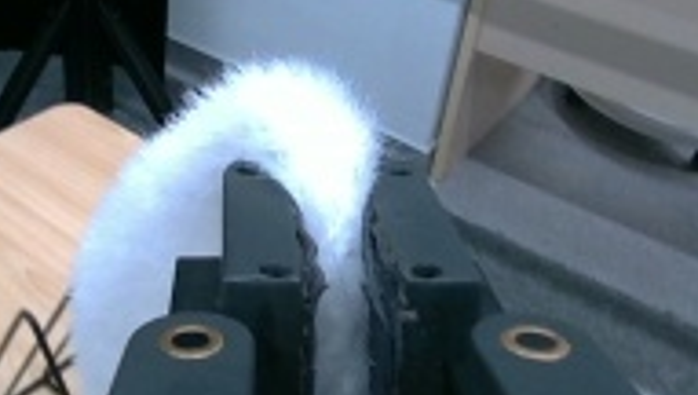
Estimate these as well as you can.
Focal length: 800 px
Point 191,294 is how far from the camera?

It's 87 mm away.

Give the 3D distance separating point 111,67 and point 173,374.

My estimate is 1713 mm.

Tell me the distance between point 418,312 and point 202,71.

I'd say 1903 mm.

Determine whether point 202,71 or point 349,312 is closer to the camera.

Point 349,312 is the nearer one.

